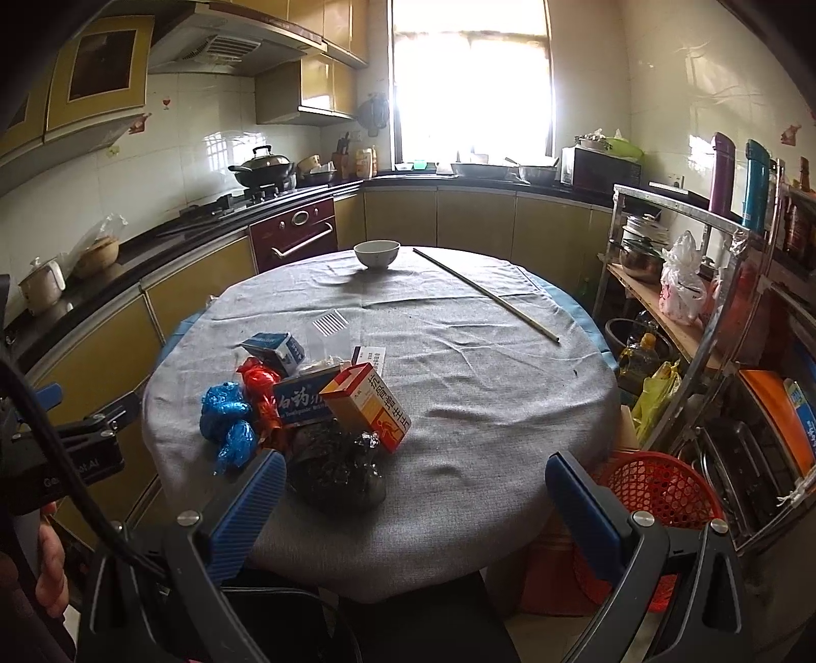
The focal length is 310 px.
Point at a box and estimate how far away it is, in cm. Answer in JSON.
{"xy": [358, 397], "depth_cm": 27.6}
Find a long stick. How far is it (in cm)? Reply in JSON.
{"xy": [534, 323], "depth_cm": 52.5}
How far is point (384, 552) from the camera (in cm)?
22.9
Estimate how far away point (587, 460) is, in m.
0.310
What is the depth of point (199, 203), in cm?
109.7
